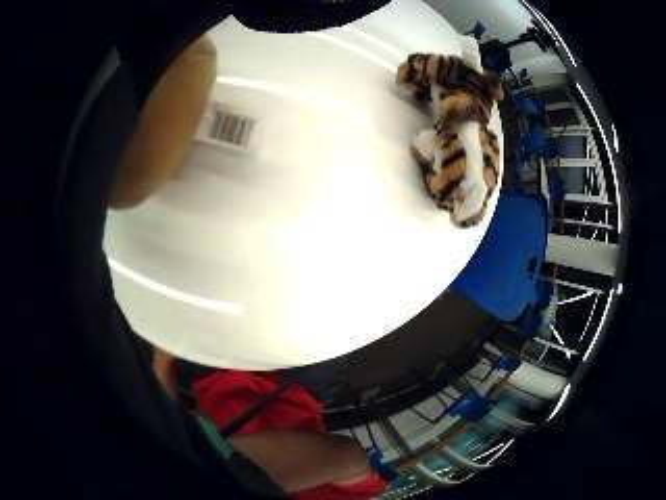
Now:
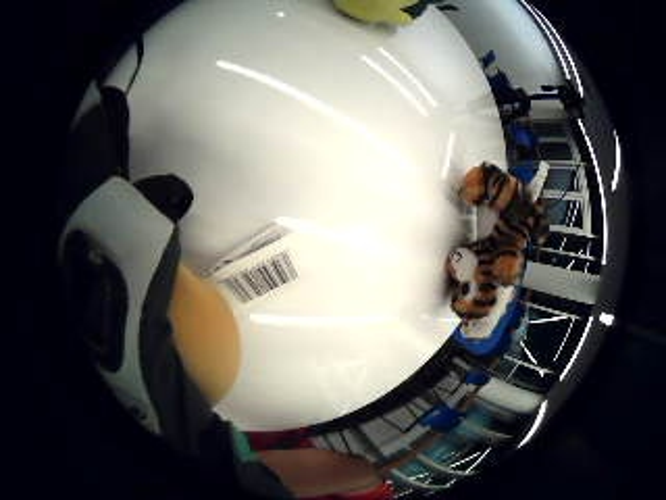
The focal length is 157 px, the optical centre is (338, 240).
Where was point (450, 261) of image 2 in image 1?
[412, 144]
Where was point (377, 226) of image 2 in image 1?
[309, 102]
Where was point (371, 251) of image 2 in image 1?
[306, 118]
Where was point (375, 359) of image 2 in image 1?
[343, 246]
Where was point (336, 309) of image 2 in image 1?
[280, 159]
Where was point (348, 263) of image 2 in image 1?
[287, 124]
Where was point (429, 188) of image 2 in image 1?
[360, 84]
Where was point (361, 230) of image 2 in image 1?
[295, 105]
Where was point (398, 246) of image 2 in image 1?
[334, 118]
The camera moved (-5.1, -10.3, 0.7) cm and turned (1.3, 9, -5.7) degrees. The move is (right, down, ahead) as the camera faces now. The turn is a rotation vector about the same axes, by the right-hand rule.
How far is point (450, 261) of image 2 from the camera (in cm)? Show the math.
Match in image 1: (412, 144)
Lens distortion: too large to triangulate
Estimated depth ≈ 13.3 cm
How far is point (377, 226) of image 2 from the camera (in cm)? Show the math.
Match in image 1: (309, 102)
Lens distortion: too large to triangulate
Estimated depth ≈ 9.0 cm
